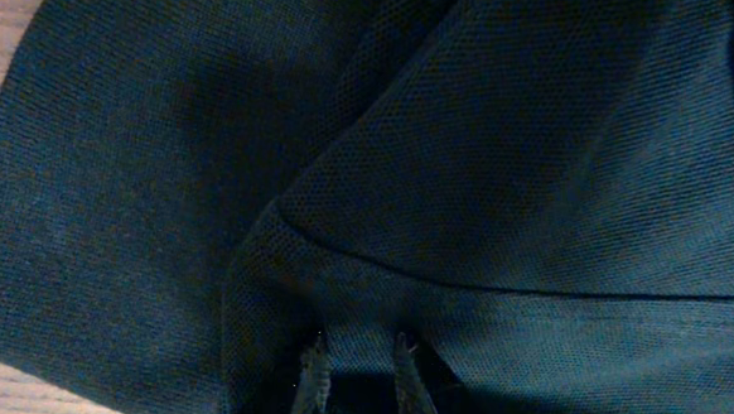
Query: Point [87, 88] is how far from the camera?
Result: Approx. 8.4 cm.
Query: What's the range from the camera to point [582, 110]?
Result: Approx. 8.9 cm.
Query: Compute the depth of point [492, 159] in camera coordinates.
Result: Approx. 9.1 cm.
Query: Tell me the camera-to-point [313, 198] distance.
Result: Approx. 8.9 cm.
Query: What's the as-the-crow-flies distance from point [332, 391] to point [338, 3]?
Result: Approx. 9.0 cm.
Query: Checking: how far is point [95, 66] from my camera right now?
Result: Approx. 8.3 cm.
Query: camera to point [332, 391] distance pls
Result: Approx. 10.3 cm.
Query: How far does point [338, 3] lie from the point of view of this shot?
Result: Approx. 8.3 cm.
